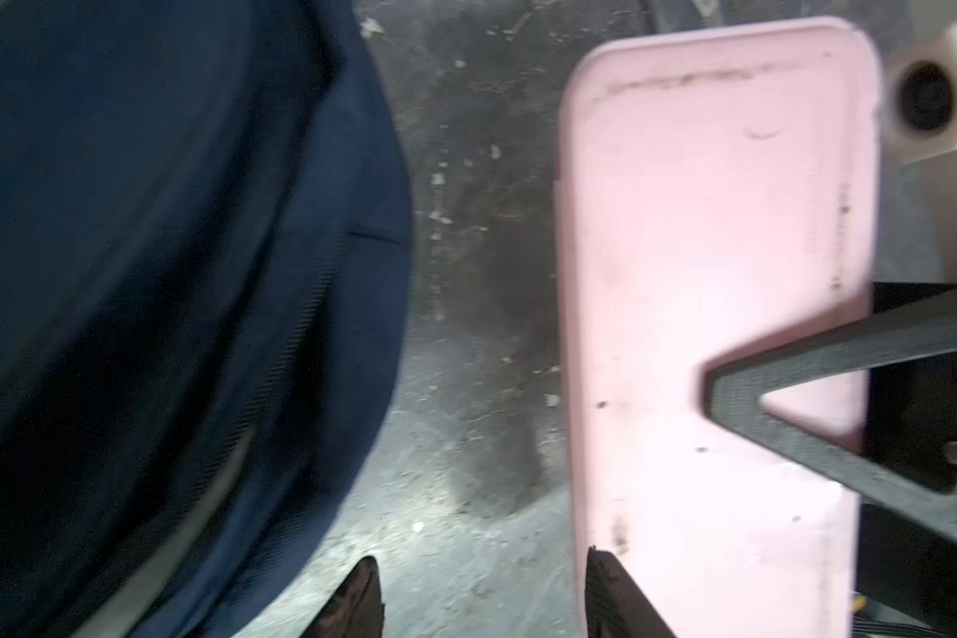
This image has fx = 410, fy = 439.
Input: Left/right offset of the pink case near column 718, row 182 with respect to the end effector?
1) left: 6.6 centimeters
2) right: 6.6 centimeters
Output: 2
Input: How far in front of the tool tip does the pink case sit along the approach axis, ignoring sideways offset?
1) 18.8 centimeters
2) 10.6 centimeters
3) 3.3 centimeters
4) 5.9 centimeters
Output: 4
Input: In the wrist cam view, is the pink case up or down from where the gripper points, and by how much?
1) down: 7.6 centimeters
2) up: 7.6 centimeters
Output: 2
